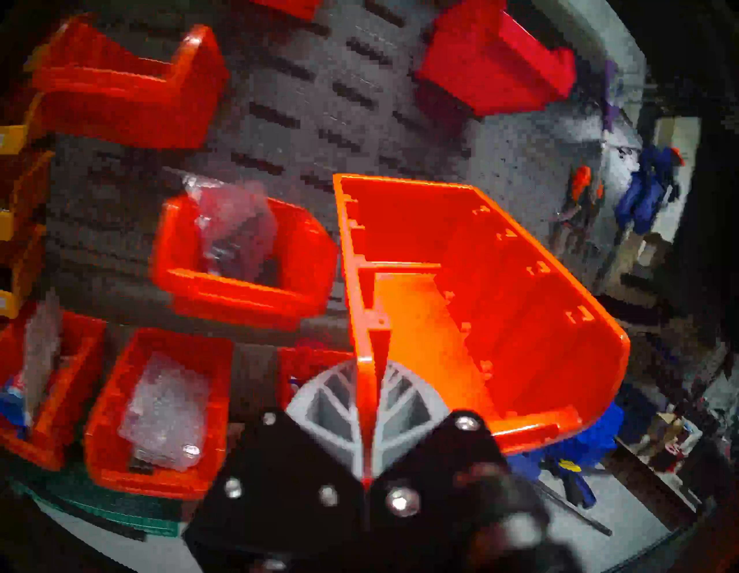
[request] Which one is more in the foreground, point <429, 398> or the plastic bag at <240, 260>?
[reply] Point <429, 398> is closer.
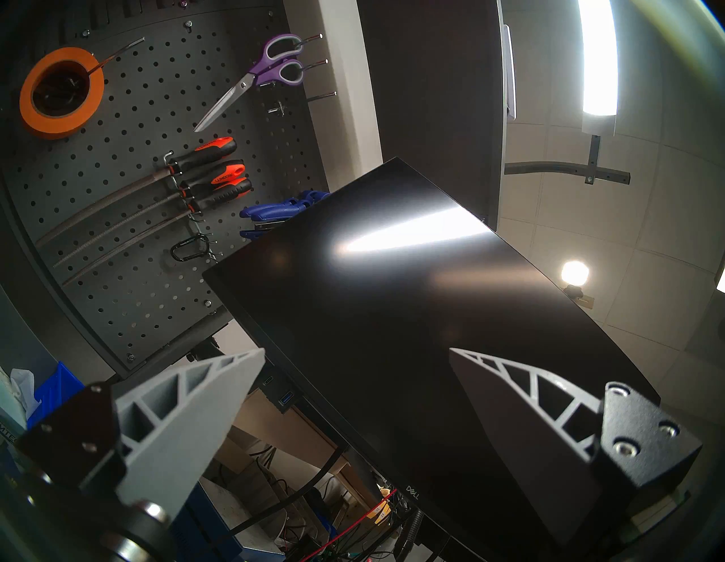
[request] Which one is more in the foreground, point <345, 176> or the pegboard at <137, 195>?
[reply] The pegboard at <137, 195> is closer.
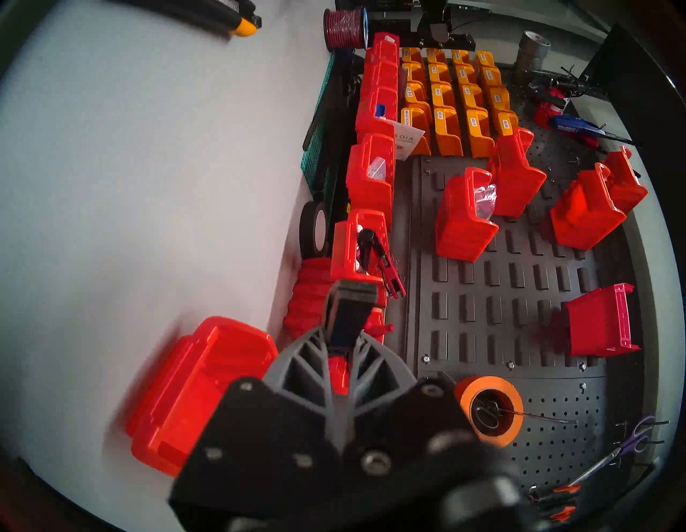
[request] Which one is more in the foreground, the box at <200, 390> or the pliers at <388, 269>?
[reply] The box is closer.
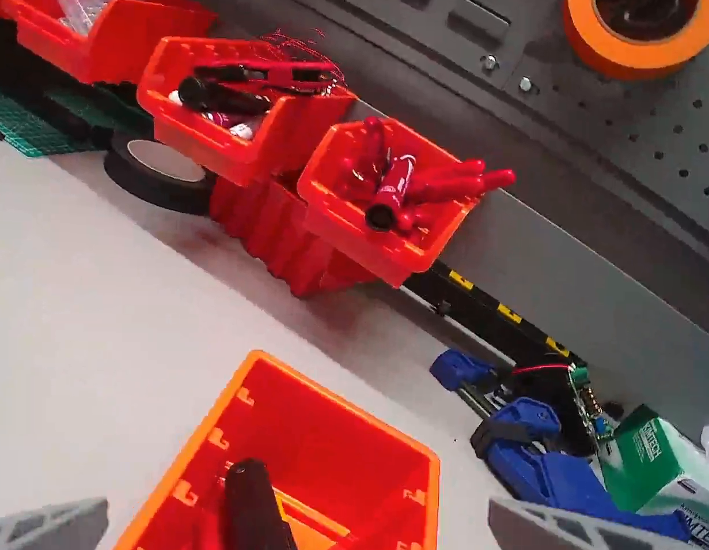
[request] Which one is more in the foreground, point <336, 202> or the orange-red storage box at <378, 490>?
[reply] The orange-red storage box at <378, 490> is closer.
